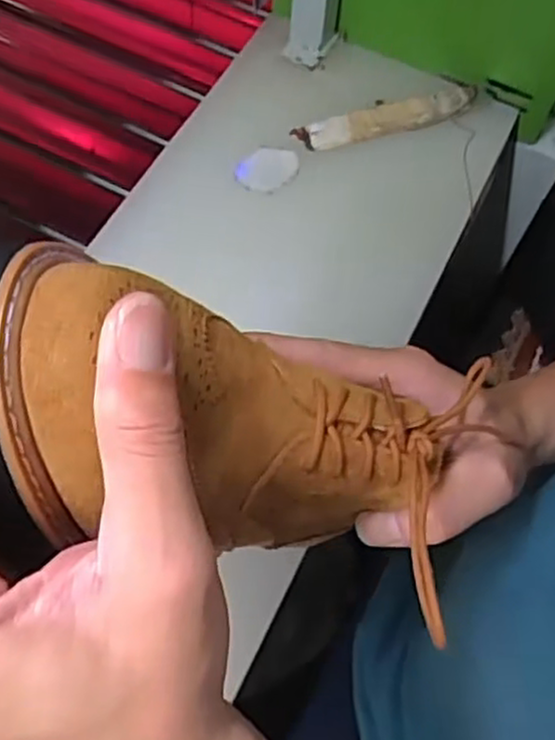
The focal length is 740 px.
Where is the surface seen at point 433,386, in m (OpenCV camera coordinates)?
(0.072, 0.007, 0.339)

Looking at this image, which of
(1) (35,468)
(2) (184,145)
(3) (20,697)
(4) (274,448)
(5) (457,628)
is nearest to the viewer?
(3) (20,697)

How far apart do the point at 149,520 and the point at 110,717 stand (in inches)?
1.96

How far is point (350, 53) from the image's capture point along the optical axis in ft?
2.074

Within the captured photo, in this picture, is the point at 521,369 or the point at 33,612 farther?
the point at 521,369

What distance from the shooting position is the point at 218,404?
24.4 cm

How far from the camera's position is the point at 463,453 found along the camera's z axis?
330 millimetres

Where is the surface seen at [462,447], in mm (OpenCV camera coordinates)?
(83, 35, 333)

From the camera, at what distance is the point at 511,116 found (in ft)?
2.008

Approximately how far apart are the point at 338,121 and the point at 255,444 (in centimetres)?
40.2

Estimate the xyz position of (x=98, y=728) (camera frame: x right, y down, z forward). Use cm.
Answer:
(-4.4, 8.9, 18.6)

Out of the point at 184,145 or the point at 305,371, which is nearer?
the point at 305,371

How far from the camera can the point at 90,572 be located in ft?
0.629

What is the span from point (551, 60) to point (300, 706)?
0.569 metres

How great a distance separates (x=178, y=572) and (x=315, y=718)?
49.8 cm

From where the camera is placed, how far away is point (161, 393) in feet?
0.631

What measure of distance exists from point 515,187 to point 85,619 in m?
0.614

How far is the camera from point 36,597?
18.8cm

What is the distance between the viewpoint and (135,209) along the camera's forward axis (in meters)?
0.543

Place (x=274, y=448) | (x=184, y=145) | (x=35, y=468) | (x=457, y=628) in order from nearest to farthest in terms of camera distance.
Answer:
1. (x=35, y=468)
2. (x=274, y=448)
3. (x=457, y=628)
4. (x=184, y=145)

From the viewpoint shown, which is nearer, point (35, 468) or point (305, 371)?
point (35, 468)

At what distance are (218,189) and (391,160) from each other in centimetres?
14.2

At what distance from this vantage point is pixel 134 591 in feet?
0.612
